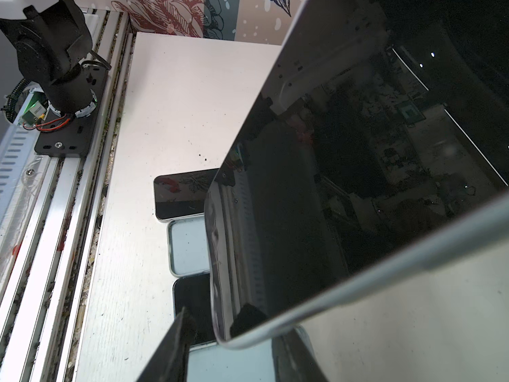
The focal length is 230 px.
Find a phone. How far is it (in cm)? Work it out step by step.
Position in the image: (180, 190)
Endpoints: (184, 172), (189, 216)
Span in the image = sqrt((189 - 184)**2 + (216 - 172)**2) = 44 px
Physical span ~ 6.7 cm
Depth = focal length * physical span / span in the image = 230 * 6.7 / 44 = 35.0 cm
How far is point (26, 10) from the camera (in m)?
0.255
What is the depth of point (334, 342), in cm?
28.3
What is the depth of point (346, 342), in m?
0.285
